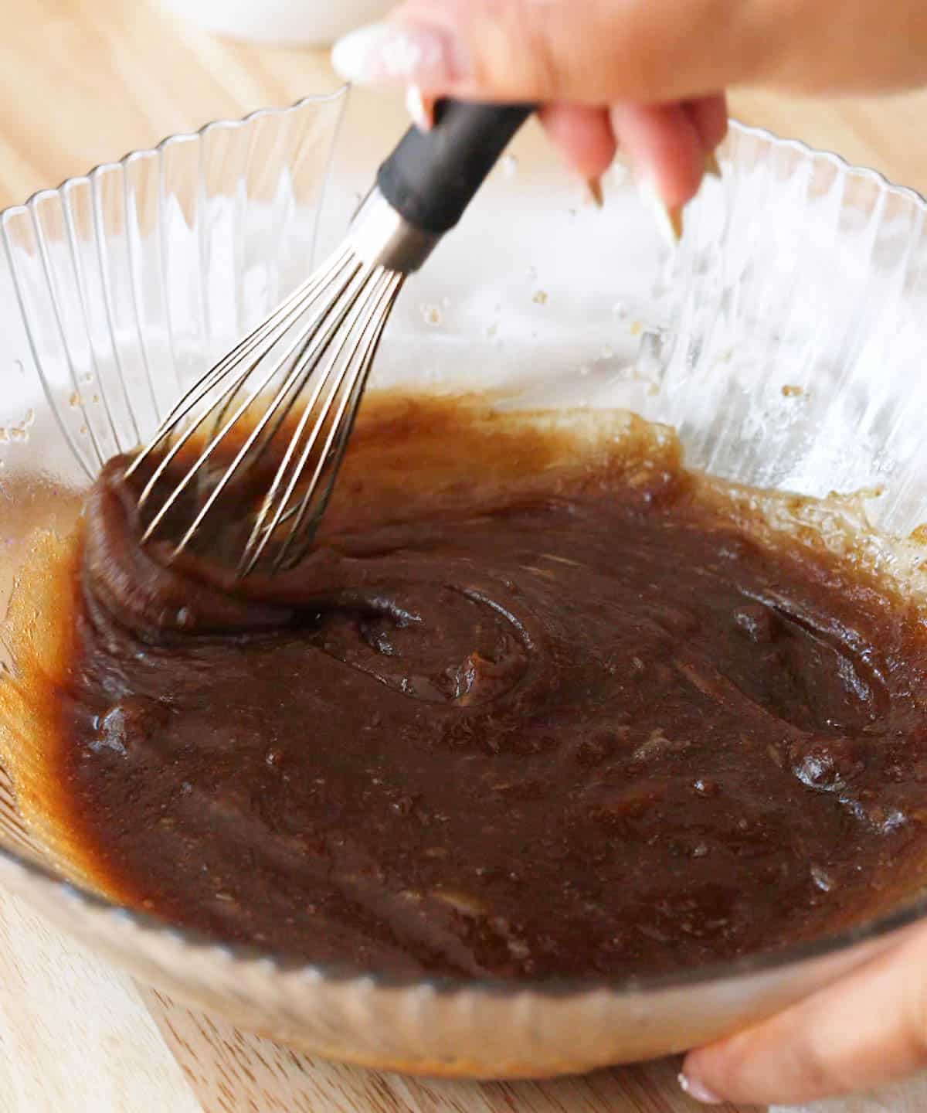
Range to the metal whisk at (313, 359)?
Around 49.0 cm
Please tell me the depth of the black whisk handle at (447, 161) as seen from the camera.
Around 43.6 cm
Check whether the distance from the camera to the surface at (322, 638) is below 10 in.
Nope
